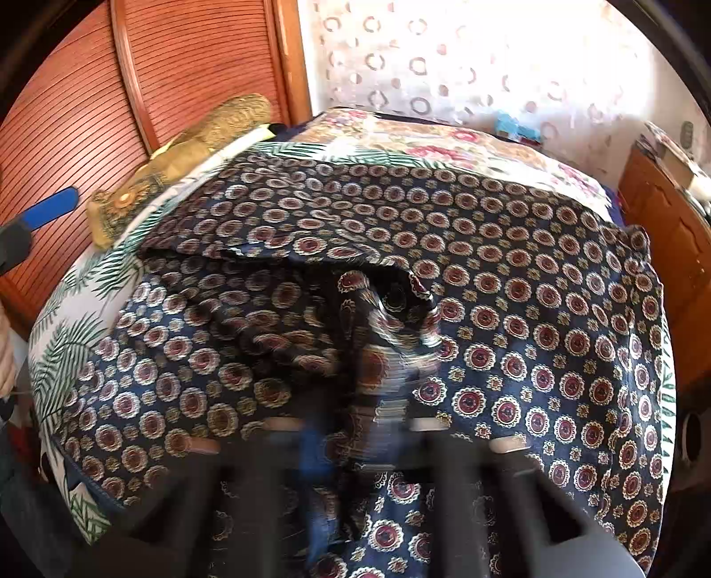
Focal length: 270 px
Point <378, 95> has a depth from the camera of 155.5 cm.
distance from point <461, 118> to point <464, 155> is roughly 96.4 cm
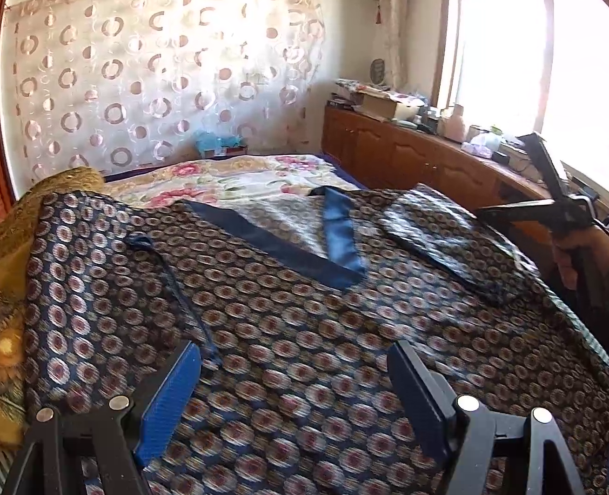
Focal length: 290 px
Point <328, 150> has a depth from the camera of 221.2 cm.
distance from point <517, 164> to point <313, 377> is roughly 166.2 cm
